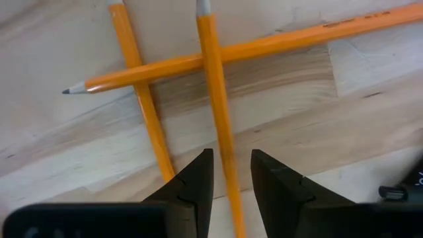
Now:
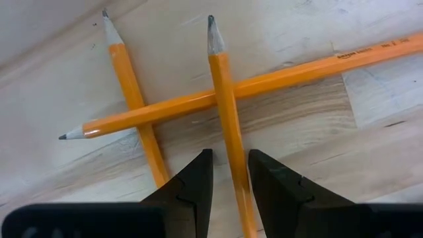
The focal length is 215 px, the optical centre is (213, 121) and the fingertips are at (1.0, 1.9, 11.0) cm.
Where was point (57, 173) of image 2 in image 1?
[61, 128]
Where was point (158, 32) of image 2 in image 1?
out of view
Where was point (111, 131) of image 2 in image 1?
[111, 88]
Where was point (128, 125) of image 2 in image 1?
[126, 83]
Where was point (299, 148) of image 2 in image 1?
[284, 114]
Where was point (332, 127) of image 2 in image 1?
[316, 95]
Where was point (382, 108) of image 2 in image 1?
[362, 79]
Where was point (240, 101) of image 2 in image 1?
[229, 66]
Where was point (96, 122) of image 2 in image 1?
[97, 78]
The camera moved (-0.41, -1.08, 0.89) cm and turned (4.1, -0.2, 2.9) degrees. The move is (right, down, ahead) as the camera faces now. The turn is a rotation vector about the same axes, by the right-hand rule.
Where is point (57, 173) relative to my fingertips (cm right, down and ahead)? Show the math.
In image 1: (61, 128)
Lens distortion: small
Without the rotation = (61, 128) rotated by (-4.1, 0.2, -2.9) degrees = (62, 151)
Disparity in y = 151 - 173 = -22 px
Pixels from centre = 151 - 121 = 30 px
Depth = (focal length × move down - pixels from centre × move ahead) / disparity = (215 × (-1.08) - 30 × 0.89) / (-22) = (-232.2 - 26.7) / (-22) = -258.9 / (-22) = 11.8 cm
Right of the camera = (x - centre x) × depth / focal length = (57 - 213) × 11.8 / 215 = -8.6 cm
Down from the camera = (y - centre y) × depth / focal length = (173 - 121) × 11.8 / 215 = 2.9 cm
Offset = (right, down, depth) - fingertips = (-8.6, 2.9, 11.8) - (1.0, 1.9, 11.0) = (-9.6, 1.0, 0.8) cm
Between the fingers? no
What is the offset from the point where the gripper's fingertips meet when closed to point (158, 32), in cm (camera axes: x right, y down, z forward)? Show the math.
In image 1: out of view, so can't triangulate
Depth by eye ≈ 9.0 cm
Right of the camera = (x - centre x) × depth / focal length = (158 - 213) × 9.0 / 215 = -2.3 cm
Down from the camera = (y - centre y) × depth / focal length = (32 - 121) × 9.0 / 215 = -3.7 cm
Offset = (right, down, depth) - fingertips = (-2.3, -3.7, 9.0) - (1.0, 1.9, 11.0) = (-3.3, -5.6, -2.0) cm
Between the fingers? no
